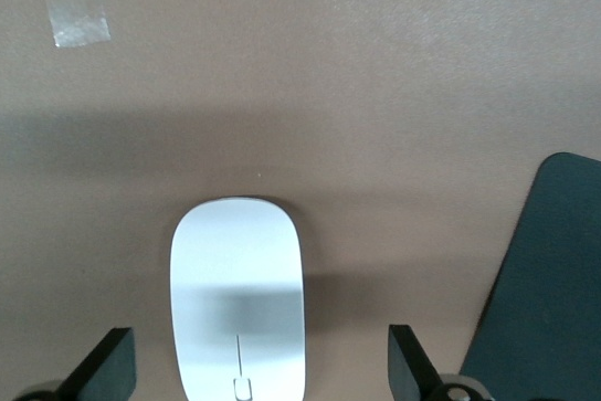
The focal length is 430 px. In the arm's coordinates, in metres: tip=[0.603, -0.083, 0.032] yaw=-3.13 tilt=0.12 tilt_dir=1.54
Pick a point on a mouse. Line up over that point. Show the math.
Mouse: pixel (236, 284)
Spot straight below the gripper: (267, 305)
Offset right in the picture ≈ -0.013 m
Offset up in the picture ≈ 0.010 m
Picture right, in the arm's axes = (cos(yaw), sin(yaw)) = (cos(-3.13), sin(-3.13)) = (-1.000, -0.012)
Picture up, in the arm's axes = (-sin(yaw), cos(yaw)) = (0.012, -1.000)
Move = offset right × picture right + offset up × picture up = -0.013 × (-1.000, -0.012) + 0.010 × (0.012, -1.000) = (0.013, -0.010) m
Target = tip + move = (0.603, -0.083) + (0.013, -0.010) = (0.616, -0.093) m
Distance to move = √(0.013² + (-0.010)²) = 0.016 m
Lined up to begin with (within 0.02 m)? 0.016 < 0.02, so yes
